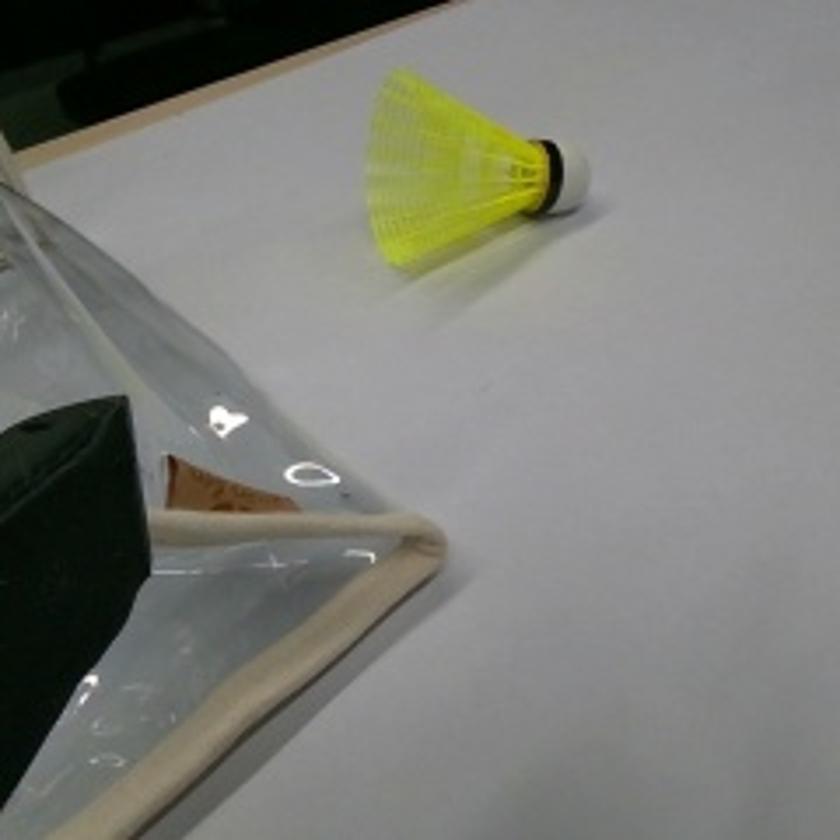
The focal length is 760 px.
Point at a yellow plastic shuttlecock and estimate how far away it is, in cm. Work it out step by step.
Location: (460, 173)
Edges: (428, 257), (492, 121)
Size in the image = √((492 − 428)² + (257 − 121)²) = 150 px
True size ≈ 5.3 cm
Depth = focal length × true size / size in the image = 760 × 5.3 / 150 = 26.9 cm
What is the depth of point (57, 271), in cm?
28.7
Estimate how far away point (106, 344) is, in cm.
24.7
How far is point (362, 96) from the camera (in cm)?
41.2
